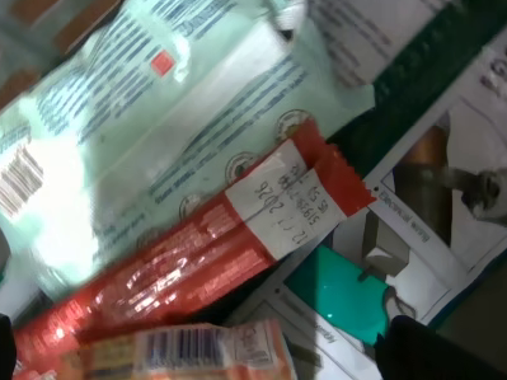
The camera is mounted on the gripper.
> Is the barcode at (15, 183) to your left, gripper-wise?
yes
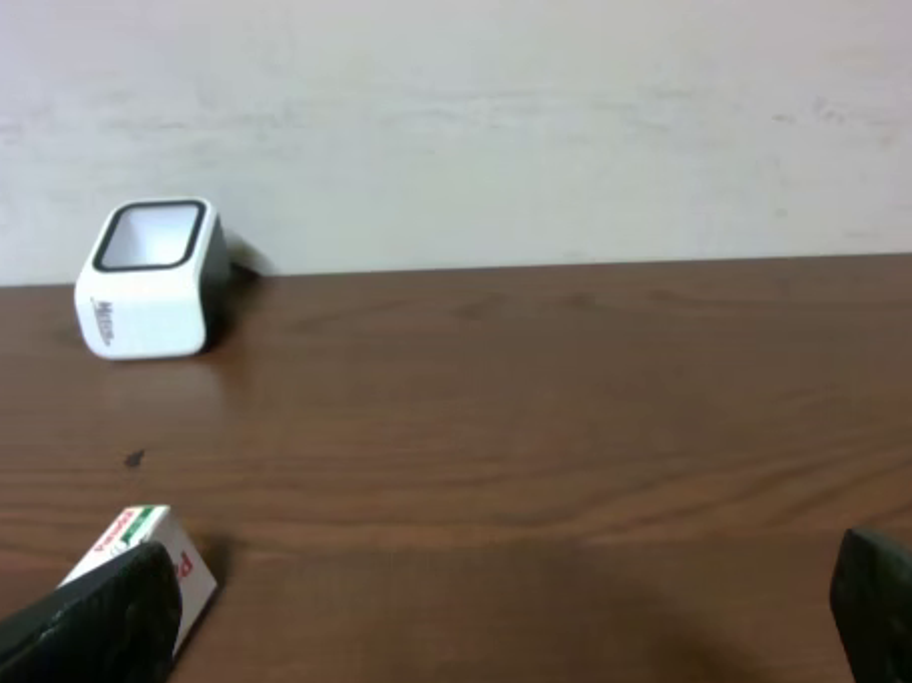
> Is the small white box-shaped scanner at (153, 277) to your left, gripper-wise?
yes
